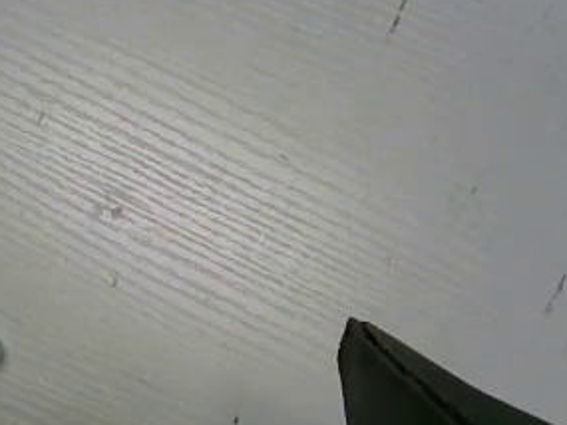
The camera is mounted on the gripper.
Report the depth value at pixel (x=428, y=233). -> 0.260 m
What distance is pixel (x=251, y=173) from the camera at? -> 0.257 m
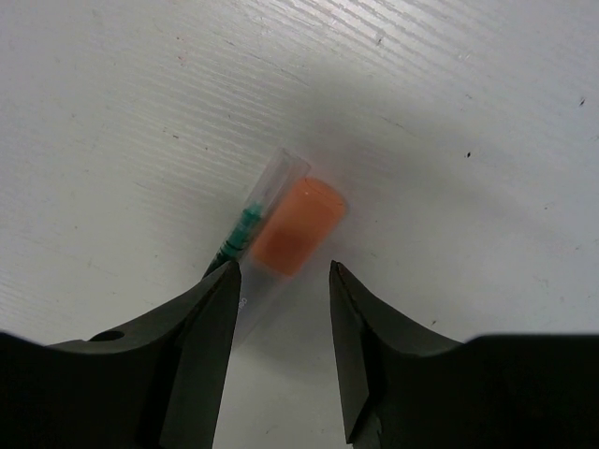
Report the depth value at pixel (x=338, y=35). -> 0.136 m
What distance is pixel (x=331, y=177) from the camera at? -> 0.159 m
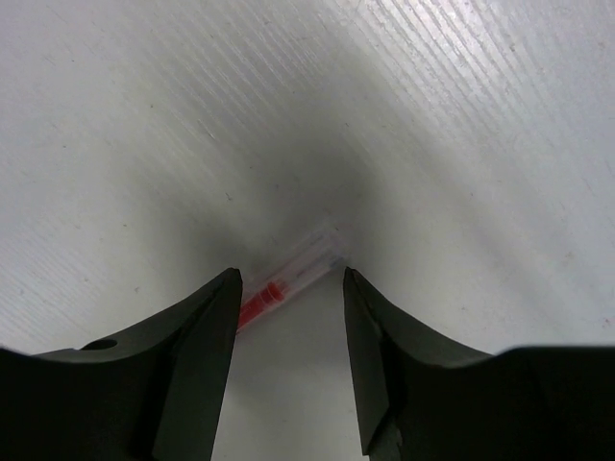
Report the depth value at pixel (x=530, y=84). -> 0.113 m
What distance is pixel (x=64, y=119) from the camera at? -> 0.133 m
